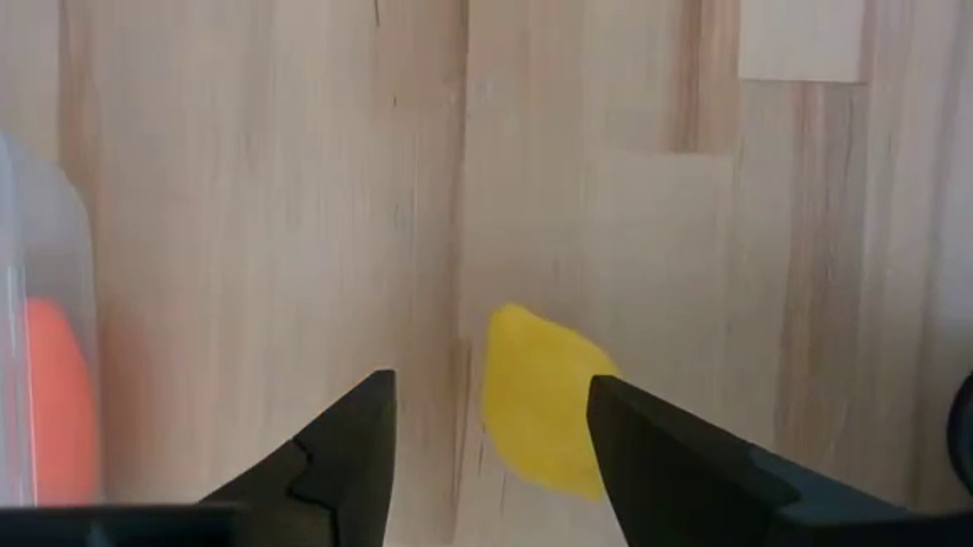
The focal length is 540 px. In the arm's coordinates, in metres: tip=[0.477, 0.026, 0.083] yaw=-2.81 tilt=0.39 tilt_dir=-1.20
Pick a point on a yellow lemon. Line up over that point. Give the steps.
Yellow lemon: at (533, 391)
Where the gripper would land: (469, 367)
Gap right in the picture ≈ 0.019 m
Gap up in the picture ≈ -0.007 m
Picture right, in the arm's axes = (cos(yaw), sin(yaw)) = (cos(-2.81), sin(-2.81)) = (-0.946, -0.326)
Picture up, in the arm's axes = (-sin(yaw), cos(yaw)) = (0.326, -0.946)
Move = gap right · picture right + gap up · picture up = 0.019 · (-0.946, -0.326) + (-0.007) · (0.326, -0.946) = (-0.020, 0.000) m
New position = tip + move = (0.477, 0.026) + (-0.020, 0.000) = (0.457, 0.026) m
Length of the move = √((-0.020)² + 0.000²) = 0.02000 m
Lined up to begin with (within 0.02 m)? 0.02000 ≥ 0.02, so no
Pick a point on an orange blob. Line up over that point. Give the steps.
Orange blob: at (62, 397)
Where the gripper would land: (469, 367)
Gap right in the picture ≈ -0.126 m
Gap up in the picture ≈ -0.010 m
Picture right, in the arm's axes = (cos(yaw), sin(yaw)) = (cos(-2.81), sin(-2.81)) = (-0.946, -0.326)
Picture up, in the arm's axes = (-sin(yaw), cos(yaw)) = (0.326, -0.946)
Move = gap right · picture right + gap up · picture up = -0.126 · (-0.946, -0.326) + (-0.010) · (0.326, -0.946) = (0.116, 0.051) m
New position = tip + move = (0.477, 0.026) + (0.116, 0.051) = (0.593, 0.077) m
Length of the move = √(0.116² + 0.051²) = 0.127 m
Lined up to begin with (within 0.02 m)? 0.127 ≥ 0.02, so no
